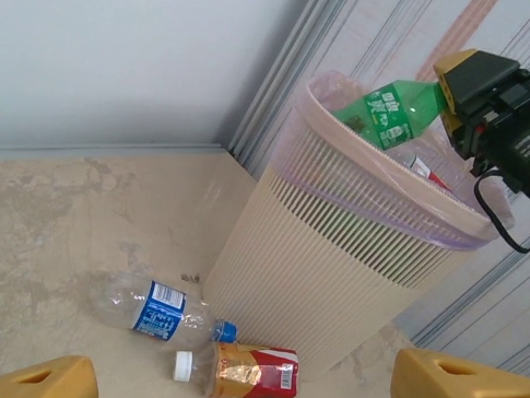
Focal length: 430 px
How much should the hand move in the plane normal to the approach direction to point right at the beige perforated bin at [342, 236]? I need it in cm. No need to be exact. The in-plane displacement from the gripper axis to the beige perforated bin at [342, 236] amounts to 10 centimeters to the right and 13 centimeters down.
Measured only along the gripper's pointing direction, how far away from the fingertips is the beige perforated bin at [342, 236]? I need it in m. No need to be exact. Depth-wise, along the approach, the beige perforated bin at [342, 236] lies in front of the fingers by 0.29 meters.
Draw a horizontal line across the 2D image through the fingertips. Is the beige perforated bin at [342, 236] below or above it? In the 2D image, the beige perforated bin at [342, 236] is above the fingertips.
